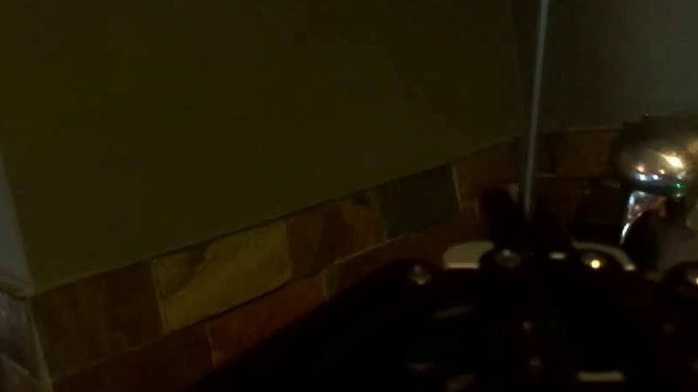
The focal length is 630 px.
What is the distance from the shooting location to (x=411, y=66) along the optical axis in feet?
1.89

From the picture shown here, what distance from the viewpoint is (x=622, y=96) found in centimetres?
60.5

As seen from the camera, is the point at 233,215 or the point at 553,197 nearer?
the point at 233,215

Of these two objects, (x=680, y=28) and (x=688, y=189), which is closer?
(x=688, y=189)

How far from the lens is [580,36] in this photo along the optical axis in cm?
62.3

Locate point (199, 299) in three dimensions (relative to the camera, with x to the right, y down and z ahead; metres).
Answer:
(-0.099, 0.068, 0.435)

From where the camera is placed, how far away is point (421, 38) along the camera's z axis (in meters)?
0.58

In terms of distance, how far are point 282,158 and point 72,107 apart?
14.9 centimetres

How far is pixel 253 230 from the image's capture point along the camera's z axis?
463 mm

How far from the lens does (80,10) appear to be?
15.33 inches

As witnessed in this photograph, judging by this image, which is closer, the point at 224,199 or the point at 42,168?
the point at 42,168

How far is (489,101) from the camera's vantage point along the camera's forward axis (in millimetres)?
650

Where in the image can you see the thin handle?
[542, 23]

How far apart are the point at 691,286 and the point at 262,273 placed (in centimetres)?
37.7

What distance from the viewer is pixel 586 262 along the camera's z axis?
12.3cm

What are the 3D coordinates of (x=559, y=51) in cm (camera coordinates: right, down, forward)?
(22.0, -15.2, 64.3)

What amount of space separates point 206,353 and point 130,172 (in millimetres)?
131
